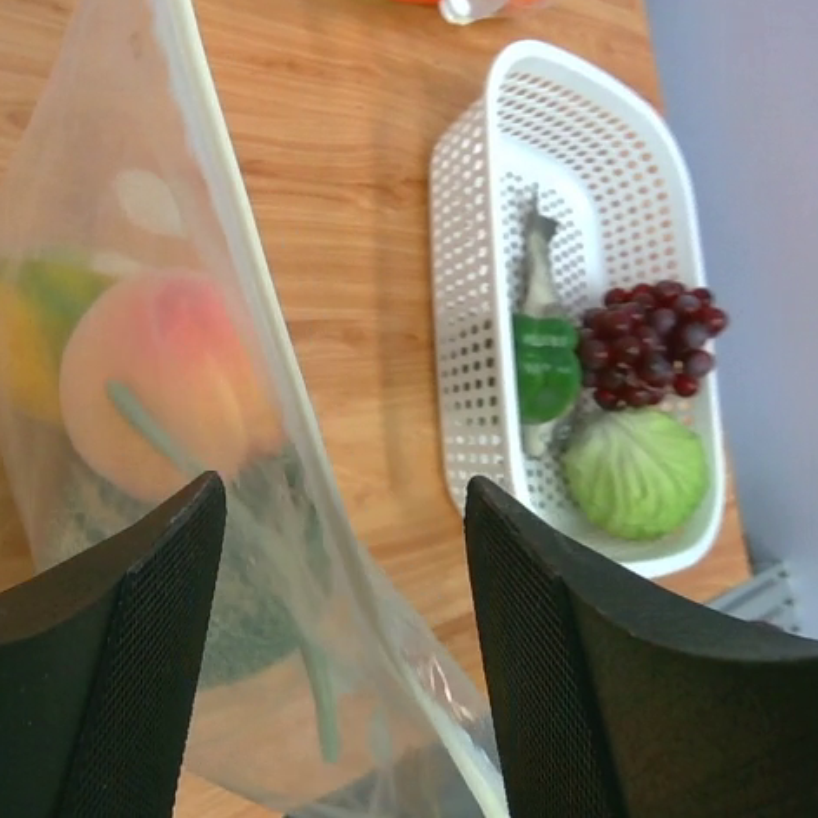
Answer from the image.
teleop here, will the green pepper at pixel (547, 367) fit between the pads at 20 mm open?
no
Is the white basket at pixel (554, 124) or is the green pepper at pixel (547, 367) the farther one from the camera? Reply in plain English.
Looking at the white basket at pixel (554, 124) and the green pepper at pixel (547, 367), the one further back is the white basket.
